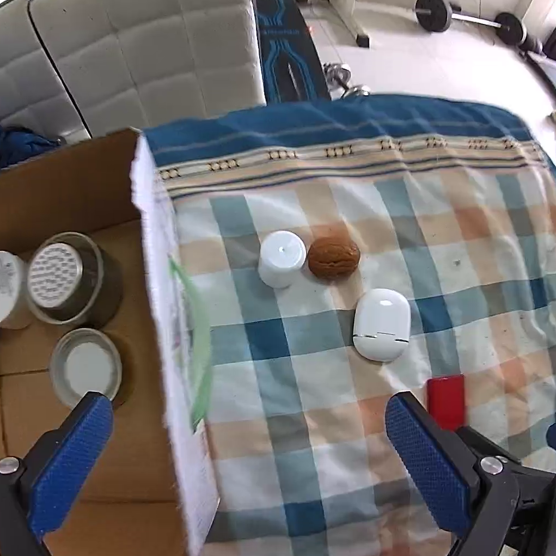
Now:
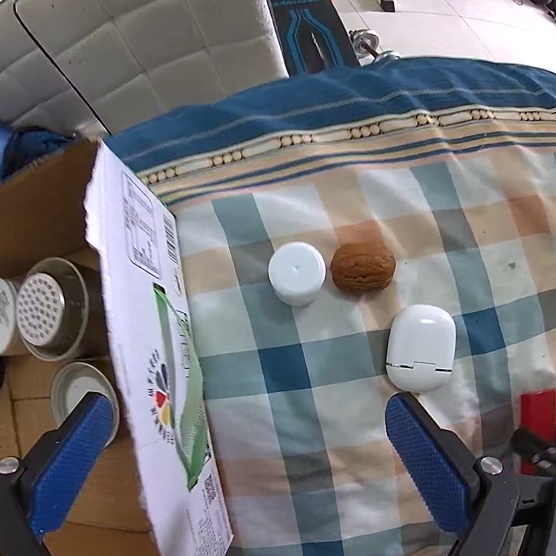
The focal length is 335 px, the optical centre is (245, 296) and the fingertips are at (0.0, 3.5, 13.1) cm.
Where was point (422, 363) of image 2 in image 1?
[384, 334]
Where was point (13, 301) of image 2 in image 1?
[22, 271]
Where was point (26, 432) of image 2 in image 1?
[13, 407]
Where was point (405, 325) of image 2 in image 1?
[368, 305]
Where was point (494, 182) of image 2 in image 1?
[443, 196]
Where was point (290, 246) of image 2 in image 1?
[279, 233]
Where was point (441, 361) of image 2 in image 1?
[400, 334]
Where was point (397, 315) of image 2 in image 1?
[361, 297]
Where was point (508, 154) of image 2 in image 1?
[456, 174]
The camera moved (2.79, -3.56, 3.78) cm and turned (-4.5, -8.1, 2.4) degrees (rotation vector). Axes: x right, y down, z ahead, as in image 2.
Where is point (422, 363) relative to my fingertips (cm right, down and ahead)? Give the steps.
Same point in image 1: (384, 334)
Lens distortion: too large to triangulate
Depth ≈ 18.5 cm
Right of the camera ≈ 11.0 cm
Down from the camera ≈ 4.2 cm
From the fingertips = (right, down, depth) - fingertips = (11.0, 4.2, 18.5) - (0.0, 3.5, 13.1) = (11.0, 0.7, 5.4) cm
Would the fingertips close on that exact spot? no
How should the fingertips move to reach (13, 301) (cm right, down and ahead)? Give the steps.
Same point in image 1: (22, 271)
Lens distortion: significant, but it mostly cancels in the depth
With the camera's turn undone = (22, 271) rotated by (4.5, 8.1, -2.4) degrees = (82, 255)
Parallax in x = 82 - 13 = 69 px
Pixels from centre = 82 - 245 = -163 px
Depth = (focal length · move right - pixels from centre · move ahead) / parallax = (335 · 2.79 - (-163) · 3.78) / 69 = (934.65 - (-616.14)) / 69 = 1550.79 / 69 = 22.5 cm
Right of the camera ≈ -18.8 cm
Down from the camera ≈ 0.4 cm
From the fingertips = (right, down, depth) - fingertips = (-18.8, 0.4, 22.5) - (0.0, 3.5, 13.1) = (-18.8, -3.1, 9.4) cm
Would the fingertips close on that exact spot? no
